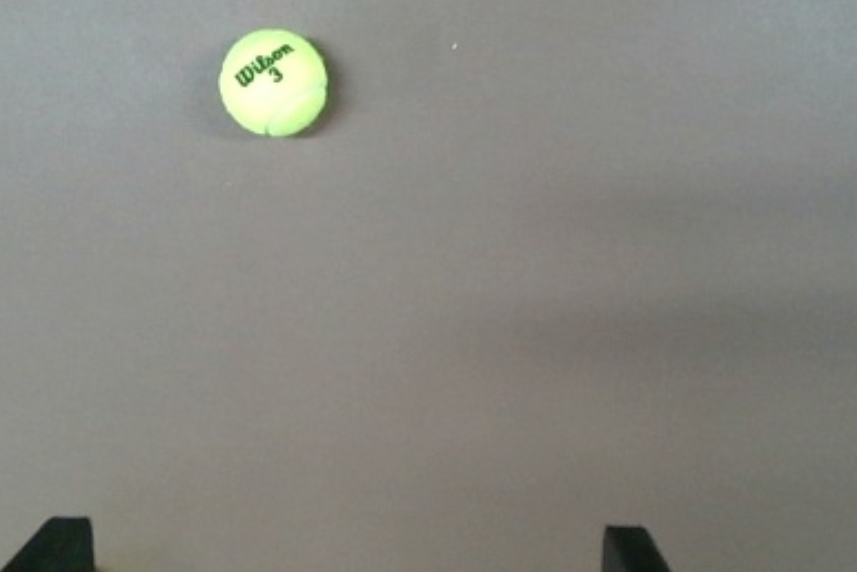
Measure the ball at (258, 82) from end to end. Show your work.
Real size ≈ 6.5 cm
Edge pixels: (221, 82), (326, 82)
Size in pixels = 326 − 221 = 105 px
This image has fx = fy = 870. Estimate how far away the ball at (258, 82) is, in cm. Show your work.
Distance from the camera = focal length × real size ÷ size in pixels = 870 × 6.5 ÷ 105 = 53.9 cm
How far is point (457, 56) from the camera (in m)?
0.590
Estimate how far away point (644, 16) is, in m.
0.586
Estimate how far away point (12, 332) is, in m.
0.624
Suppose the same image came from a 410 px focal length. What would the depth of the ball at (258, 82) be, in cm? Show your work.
Distance from the camera = focal length × real size ÷ size in pixels = 410 × 6.5 ÷ 105 = 25.4 cm
